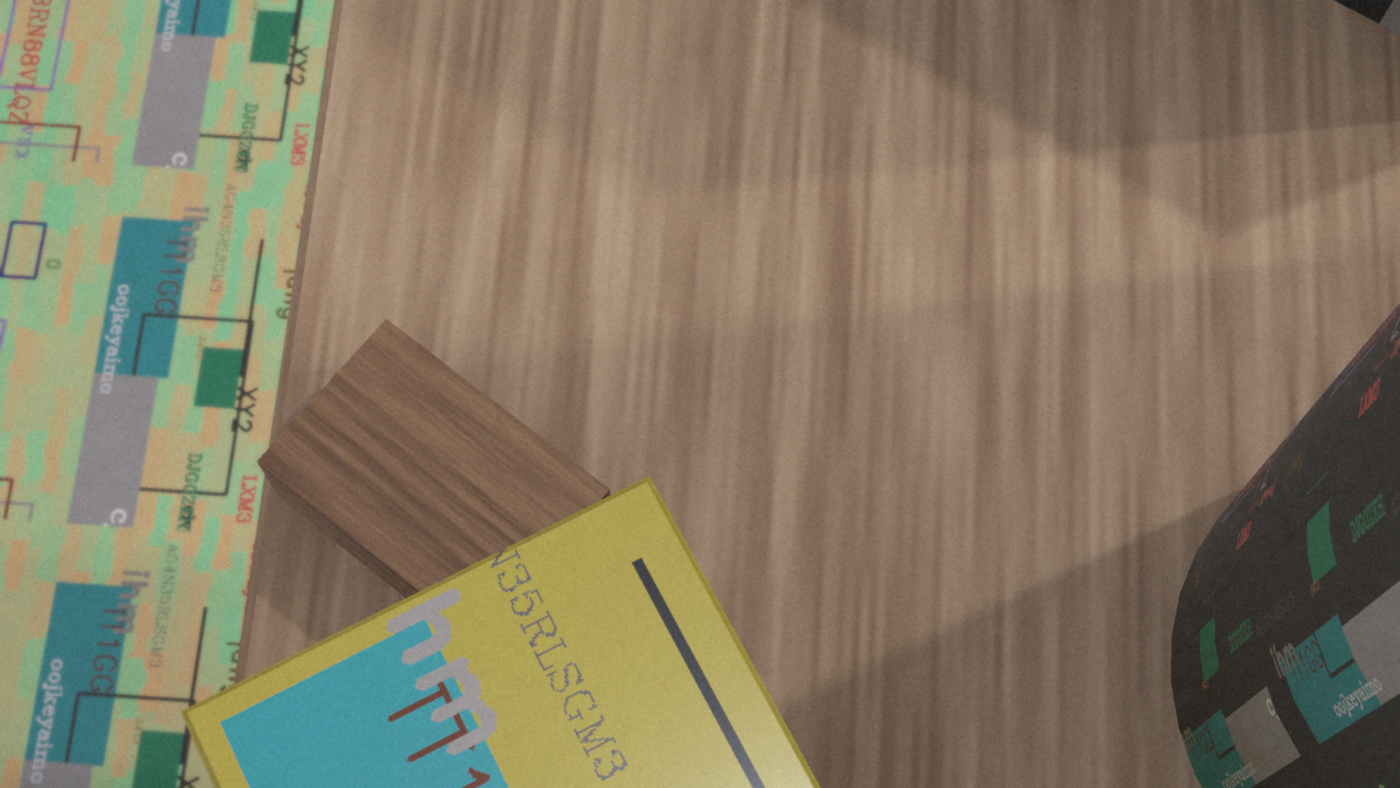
The camera sees the block @ (419, 466) at a depth of 30.5 cm.
From the camera's viewpoint, the farther of the spot at pixel (140, 191) and the spot at pixel (612, 491) is the spot at pixel (140, 191).
The depth of the spot at pixel (768, 661) is 31.3 cm.
When the spot at pixel (819, 352) and the spot at pixel (321, 645) are compared by camera distance, the farther is the spot at pixel (819, 352).
From the lens, the spot at pixel (827, 140) is about 34.3 cm away.
Going straight from the spot at pixel (768, 661) to the block @ (419, 466) covers 6.1 cm.
Relative to the camera, the spot at pixel (170, 391) sits at a depth of 113.7 cm.
As the crow flies, the spot at pixel (321, 645) to the spot at pixel (140, 191) is 98.9 cm.
